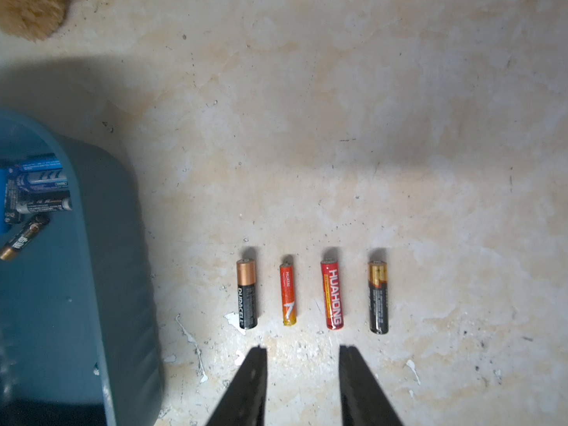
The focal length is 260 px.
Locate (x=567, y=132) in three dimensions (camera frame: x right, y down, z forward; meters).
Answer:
(0.206, -0.055, 0.186)

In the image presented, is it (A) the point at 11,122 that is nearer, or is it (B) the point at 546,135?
(A) the point at 11,122

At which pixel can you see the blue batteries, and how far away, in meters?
[34,178], 0.201 meters

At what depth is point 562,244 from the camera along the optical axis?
7.47 inches

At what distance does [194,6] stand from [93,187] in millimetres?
145

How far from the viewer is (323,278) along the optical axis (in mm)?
194

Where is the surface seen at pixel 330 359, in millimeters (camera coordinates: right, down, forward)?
(37, 109, 207)

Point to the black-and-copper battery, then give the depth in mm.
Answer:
(246, 294), 197 mm

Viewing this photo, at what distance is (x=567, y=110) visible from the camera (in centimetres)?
18.5

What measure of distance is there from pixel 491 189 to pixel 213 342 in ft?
0.793

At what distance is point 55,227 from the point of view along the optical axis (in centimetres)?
21.6

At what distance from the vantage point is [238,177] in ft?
0.672

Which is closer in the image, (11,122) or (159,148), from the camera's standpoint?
(11,122)

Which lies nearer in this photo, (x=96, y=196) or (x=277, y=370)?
(x=96, y=196)

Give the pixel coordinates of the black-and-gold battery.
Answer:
(378, 297)

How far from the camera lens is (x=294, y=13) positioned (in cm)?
19.5

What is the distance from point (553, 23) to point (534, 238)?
14.5 centimetres

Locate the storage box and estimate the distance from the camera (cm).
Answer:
(119,267), 17.8 cm

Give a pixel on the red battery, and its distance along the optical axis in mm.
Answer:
(332, 295), 192 mm

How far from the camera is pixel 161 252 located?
213 mm

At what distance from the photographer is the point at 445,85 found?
0.190 metres

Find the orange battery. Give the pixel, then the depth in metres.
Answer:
(287,290), 0.198 metres

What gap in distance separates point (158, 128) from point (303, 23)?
132mm
